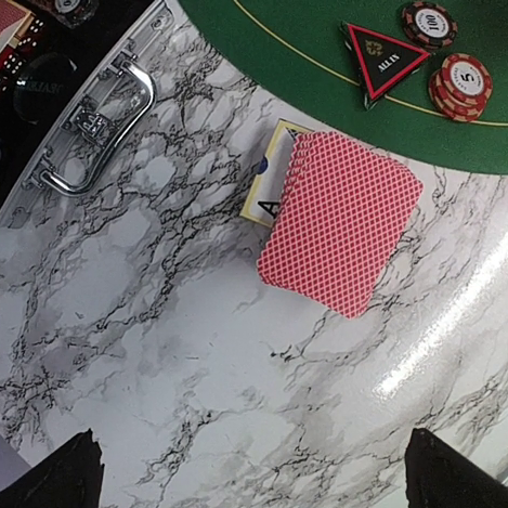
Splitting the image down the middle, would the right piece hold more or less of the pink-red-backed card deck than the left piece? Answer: More
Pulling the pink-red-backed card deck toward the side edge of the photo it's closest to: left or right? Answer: Right
